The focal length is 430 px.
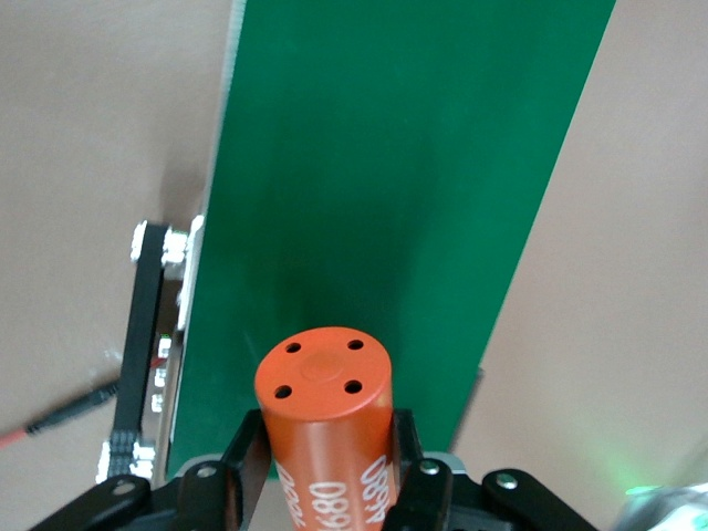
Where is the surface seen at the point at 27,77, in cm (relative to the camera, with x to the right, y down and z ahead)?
(-14.7, -8.5, 18.9)

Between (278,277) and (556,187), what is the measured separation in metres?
0.21

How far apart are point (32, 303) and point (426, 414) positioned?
21.5 cm

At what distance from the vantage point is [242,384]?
19.5cm

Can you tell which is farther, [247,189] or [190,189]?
[190,189]

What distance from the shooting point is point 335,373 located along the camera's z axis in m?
0.14

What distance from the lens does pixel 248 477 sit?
13.0cm

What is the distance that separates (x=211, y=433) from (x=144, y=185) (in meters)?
0.13

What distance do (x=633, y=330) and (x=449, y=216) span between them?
269 mm

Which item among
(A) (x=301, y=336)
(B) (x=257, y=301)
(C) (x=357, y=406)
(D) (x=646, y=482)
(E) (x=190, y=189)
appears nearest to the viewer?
(C) (x=357, y=406)

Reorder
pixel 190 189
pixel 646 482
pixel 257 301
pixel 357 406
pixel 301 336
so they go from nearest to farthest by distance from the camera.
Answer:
pixel 357 406 → pixel 301 336 → pixel 257 301 → pixel 190 189 → pixel 646 482

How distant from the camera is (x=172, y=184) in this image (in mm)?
221

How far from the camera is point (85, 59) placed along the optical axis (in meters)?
0.19

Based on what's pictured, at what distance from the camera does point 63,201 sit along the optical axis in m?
0.21

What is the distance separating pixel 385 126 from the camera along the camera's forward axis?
6.75 inches

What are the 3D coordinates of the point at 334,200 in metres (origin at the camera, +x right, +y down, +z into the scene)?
(-0.009, -0.029, 0.176)

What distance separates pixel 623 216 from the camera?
31.8 centimetres

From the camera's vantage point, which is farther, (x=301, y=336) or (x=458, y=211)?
(x=458, y=211)

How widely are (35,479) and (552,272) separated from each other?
0.36 meters

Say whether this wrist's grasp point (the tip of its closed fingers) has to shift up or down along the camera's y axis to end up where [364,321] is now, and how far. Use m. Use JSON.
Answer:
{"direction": "up", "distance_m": 0.038}

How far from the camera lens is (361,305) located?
0.645ft

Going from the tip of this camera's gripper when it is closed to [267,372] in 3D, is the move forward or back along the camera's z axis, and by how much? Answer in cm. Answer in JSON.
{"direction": "back", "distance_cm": 2.2}

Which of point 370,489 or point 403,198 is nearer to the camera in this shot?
point 370,489

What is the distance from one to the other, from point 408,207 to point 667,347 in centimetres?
34.0

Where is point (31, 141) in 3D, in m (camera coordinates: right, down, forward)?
(-0.151, -0.060, 0.197)

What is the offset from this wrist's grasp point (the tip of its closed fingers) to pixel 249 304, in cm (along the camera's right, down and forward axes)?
(-3.6, -4.8, 1.8)

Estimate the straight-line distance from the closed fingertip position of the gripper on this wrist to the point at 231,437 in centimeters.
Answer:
6.6
